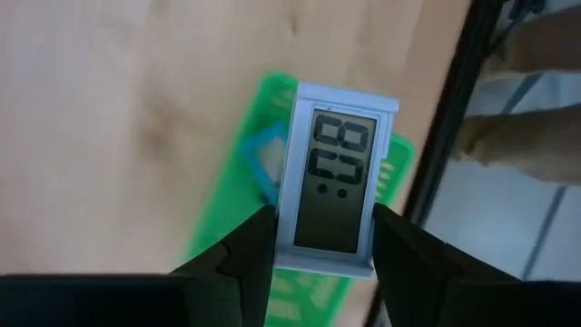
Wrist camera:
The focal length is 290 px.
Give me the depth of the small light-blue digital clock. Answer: About 9.6 cm
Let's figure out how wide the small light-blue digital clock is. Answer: About 3.1 cm
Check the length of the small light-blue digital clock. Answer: About 5.9 cm
